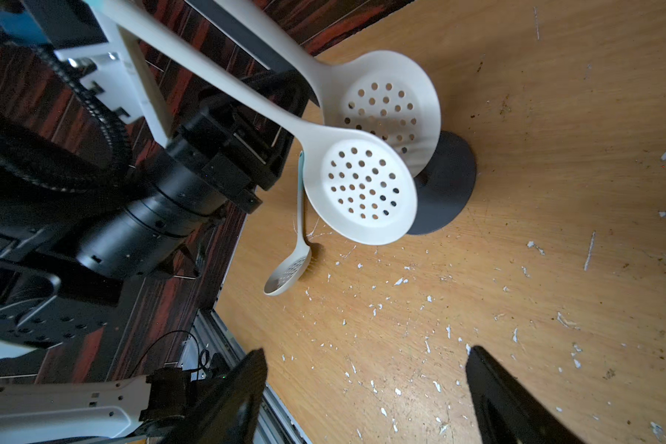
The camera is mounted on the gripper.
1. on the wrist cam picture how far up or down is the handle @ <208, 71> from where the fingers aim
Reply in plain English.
Offset is 9.5 cm up.
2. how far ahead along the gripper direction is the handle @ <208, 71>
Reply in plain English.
Around 9.8 cm to go.
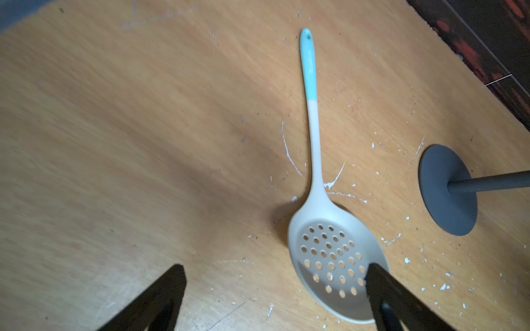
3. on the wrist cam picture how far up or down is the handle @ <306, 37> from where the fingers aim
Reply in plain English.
Offset is 12.2 cm up.
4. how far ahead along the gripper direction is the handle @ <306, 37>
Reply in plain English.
Around 24.0 cm to go.
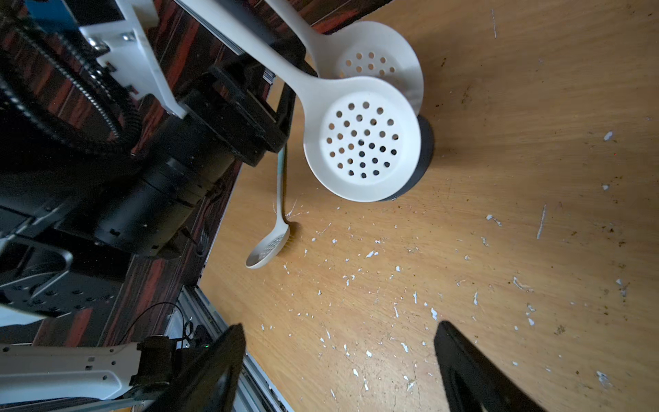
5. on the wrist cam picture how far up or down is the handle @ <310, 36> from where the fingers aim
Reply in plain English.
Offset is 12.0 cm up.
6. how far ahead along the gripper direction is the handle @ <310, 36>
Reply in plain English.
Around 17.5 cm to go.
